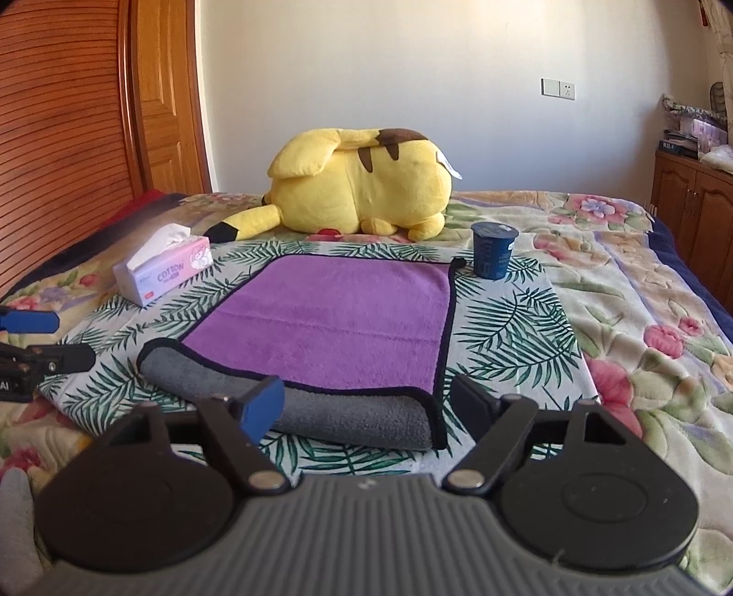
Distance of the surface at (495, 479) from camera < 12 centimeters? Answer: Yep
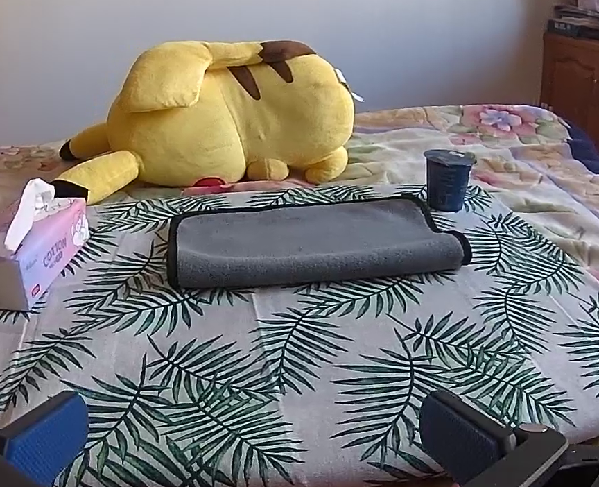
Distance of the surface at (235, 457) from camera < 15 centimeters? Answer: Nope
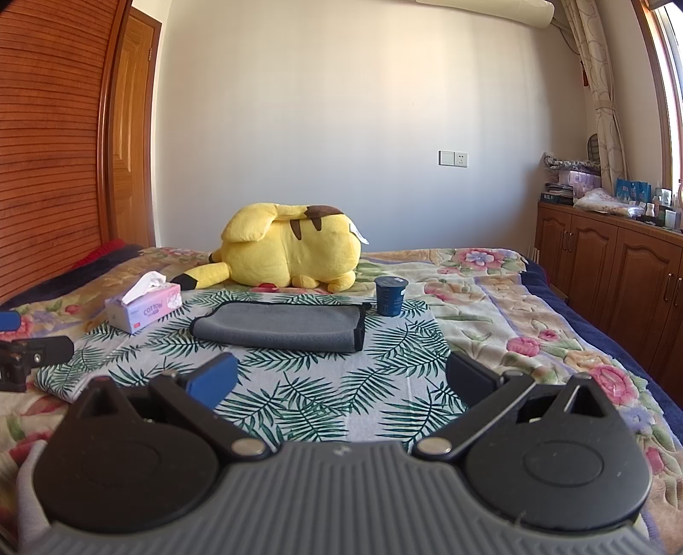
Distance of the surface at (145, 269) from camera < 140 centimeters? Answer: Yep
